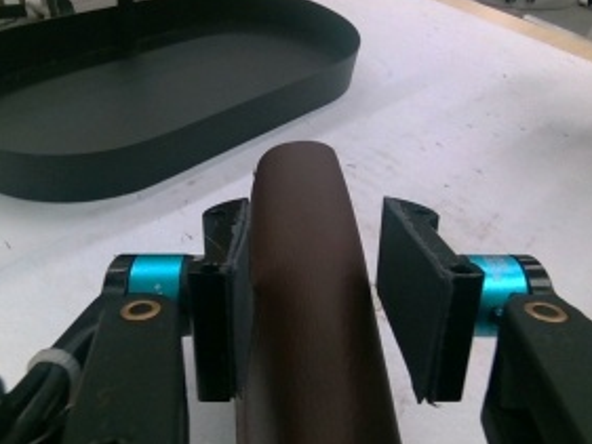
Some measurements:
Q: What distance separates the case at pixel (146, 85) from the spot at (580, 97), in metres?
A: 0.366
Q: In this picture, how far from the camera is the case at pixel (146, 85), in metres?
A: 0.316
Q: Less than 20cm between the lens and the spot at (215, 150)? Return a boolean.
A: False
